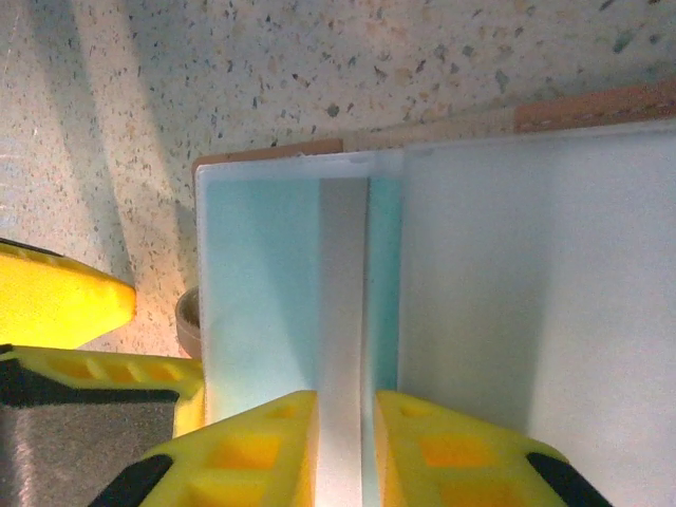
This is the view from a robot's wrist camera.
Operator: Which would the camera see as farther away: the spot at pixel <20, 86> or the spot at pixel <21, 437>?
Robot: As for the spot at pixel <20, 86> and the spot at pixel <21, 437>, the farther away is the spot at pixel <20, 86>.
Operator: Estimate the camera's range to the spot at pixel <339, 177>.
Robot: The camera sees the spot at pixel <339, 177> at a depth of 9.6 cm.
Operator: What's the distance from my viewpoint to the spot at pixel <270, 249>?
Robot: The distance from the camera to the spot at pixel <270, 249> is 10.7 cm.
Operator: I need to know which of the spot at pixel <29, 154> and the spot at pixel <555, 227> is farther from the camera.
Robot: Between the spot at pixel <555, 227> and the spot at pixel <29, 154>, the one that lies farther from the camera is the spot at pixel <29, 154>.
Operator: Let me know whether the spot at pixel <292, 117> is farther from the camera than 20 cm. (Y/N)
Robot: N
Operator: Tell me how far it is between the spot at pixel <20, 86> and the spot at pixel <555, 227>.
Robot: Taking depth into account, the spot at pixel <20, 86> and the spot at pixel <555, 227> are 31.5 cm apart.
